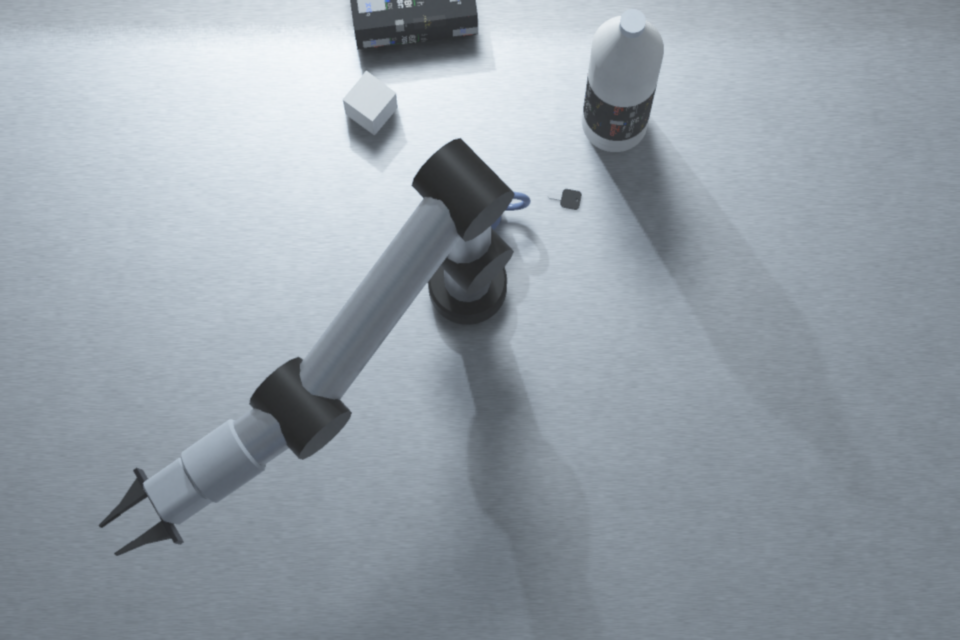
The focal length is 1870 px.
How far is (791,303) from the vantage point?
2416mm

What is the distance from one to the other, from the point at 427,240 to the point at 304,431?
0.809 ft

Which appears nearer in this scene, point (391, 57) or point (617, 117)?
point (617, 117)

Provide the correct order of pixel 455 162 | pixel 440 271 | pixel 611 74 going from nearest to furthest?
1. pixel 455 162
2. pixel 611 74
3. pixel 440 271

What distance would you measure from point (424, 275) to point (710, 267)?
0.53 metres

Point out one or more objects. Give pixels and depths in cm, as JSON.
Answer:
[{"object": "cube", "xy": [370, 103], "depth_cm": 243.8}]

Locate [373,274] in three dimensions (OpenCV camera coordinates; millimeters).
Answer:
(-116, -50, 2046)

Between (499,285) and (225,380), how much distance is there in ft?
1.21

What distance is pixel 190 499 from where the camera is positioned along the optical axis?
80.98 inches

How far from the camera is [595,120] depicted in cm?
239.9

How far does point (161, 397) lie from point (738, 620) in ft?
2.55

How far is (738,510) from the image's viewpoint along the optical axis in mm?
2342

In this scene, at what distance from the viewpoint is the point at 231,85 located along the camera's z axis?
250.0 cm

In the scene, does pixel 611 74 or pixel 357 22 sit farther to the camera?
pixel 357 22

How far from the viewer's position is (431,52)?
2513mm

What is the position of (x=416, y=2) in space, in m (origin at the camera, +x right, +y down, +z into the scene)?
(-0.084, -0.418, 2.467)

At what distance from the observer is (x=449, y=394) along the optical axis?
7.818 ft

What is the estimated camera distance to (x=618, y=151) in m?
2.47
